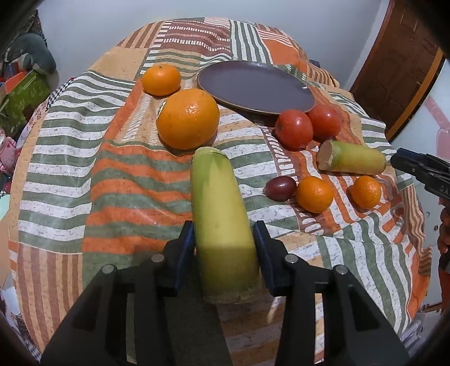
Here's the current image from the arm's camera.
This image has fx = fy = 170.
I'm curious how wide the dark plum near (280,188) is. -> 2.6 centimetres
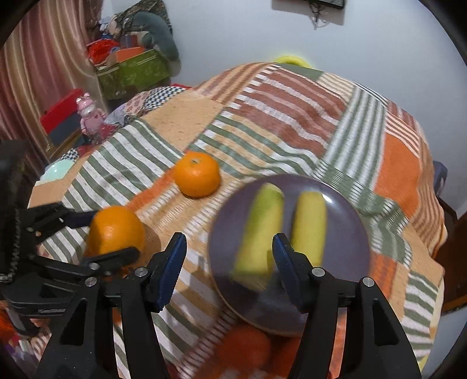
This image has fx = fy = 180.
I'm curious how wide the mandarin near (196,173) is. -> 6.5 centimetres
